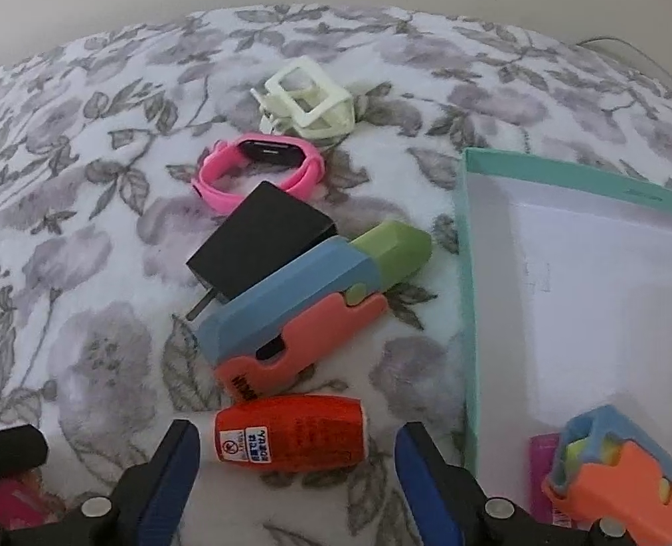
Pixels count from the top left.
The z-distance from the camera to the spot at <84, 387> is 0.156 metres.
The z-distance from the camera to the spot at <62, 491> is 0.130 metres.
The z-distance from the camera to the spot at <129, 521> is 0.063 metres.
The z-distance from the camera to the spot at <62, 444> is 0.142 metres.
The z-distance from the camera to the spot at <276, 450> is 0.128 metres.
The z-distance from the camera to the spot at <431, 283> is 0.177 metres.
